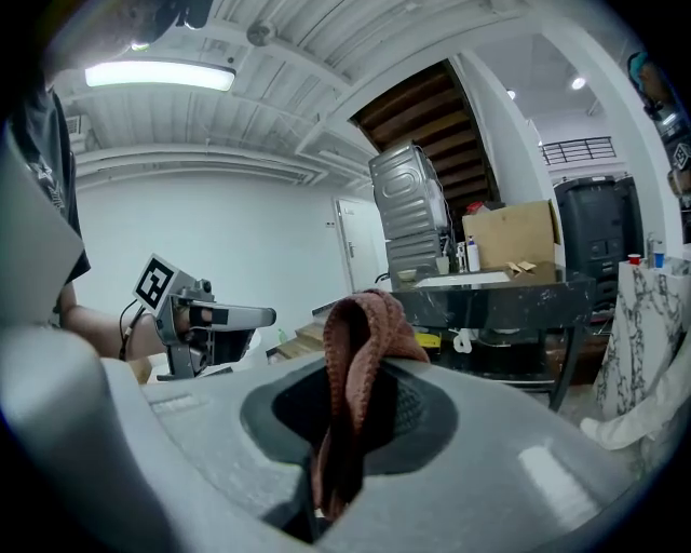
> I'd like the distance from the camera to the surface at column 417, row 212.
Depth: 50.1 in.
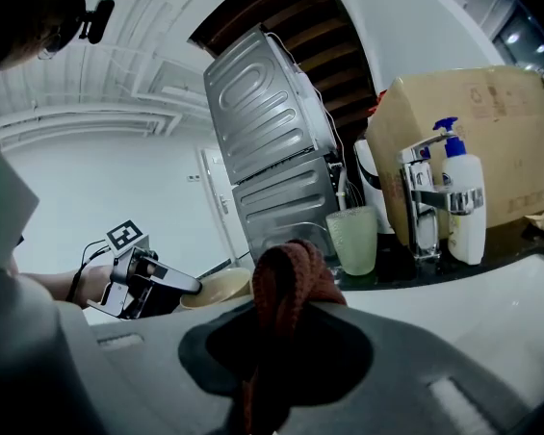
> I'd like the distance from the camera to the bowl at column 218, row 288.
Depth: 8.7 in.
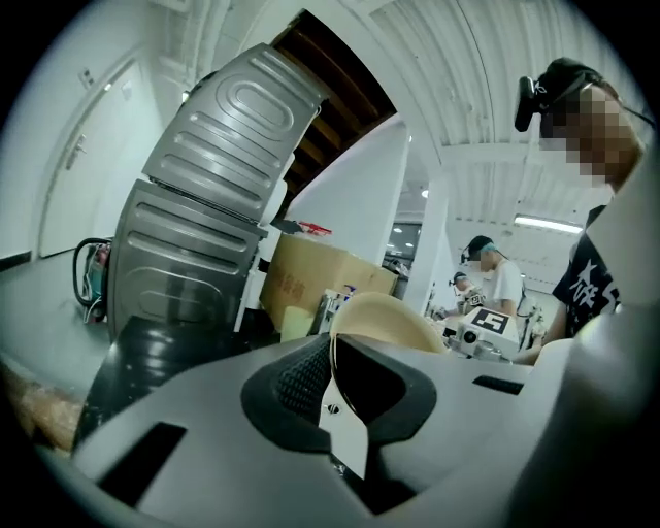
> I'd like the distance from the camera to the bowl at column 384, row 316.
Depth: 5.6 in.
